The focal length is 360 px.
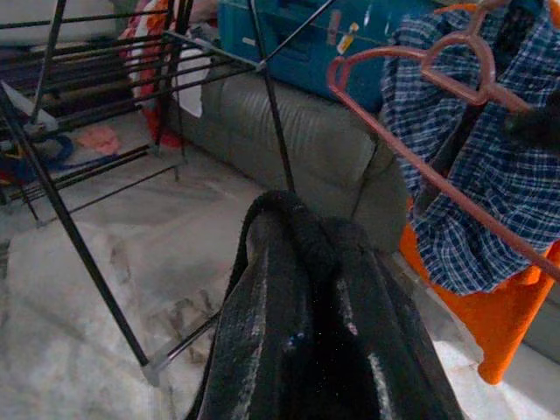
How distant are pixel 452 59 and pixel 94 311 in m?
0.93

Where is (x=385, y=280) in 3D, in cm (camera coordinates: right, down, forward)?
(2.0, 1.4, 7.0)

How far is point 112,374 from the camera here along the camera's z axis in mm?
765

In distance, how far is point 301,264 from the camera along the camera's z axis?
70 mm

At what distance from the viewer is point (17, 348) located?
78.7 cm

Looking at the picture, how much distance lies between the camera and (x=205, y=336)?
2.819ft

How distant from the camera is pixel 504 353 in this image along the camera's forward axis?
62.8cm

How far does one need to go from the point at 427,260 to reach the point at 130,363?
0.67 m

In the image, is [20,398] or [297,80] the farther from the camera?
[297,80]

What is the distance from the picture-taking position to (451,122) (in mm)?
513

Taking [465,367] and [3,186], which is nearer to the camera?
[465,367]

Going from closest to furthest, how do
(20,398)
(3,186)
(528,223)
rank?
1. (528,223)
2. (20,398)
3. (3,186)

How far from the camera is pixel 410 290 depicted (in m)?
1.05

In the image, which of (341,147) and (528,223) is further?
(341,147)

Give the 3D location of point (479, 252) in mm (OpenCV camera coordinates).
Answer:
(265, 61, 480)

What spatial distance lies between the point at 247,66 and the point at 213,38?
385 millimetres

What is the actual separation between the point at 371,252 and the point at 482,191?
465mm

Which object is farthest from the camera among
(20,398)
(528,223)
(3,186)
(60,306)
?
(3,186)

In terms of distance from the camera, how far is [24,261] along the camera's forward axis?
962 millimetres

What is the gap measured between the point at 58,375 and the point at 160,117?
2.902 ft

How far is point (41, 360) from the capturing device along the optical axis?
773mm

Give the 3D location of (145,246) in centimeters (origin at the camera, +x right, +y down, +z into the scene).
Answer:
(-40.5, 11.4, 105.0)

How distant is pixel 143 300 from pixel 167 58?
28.64 inches
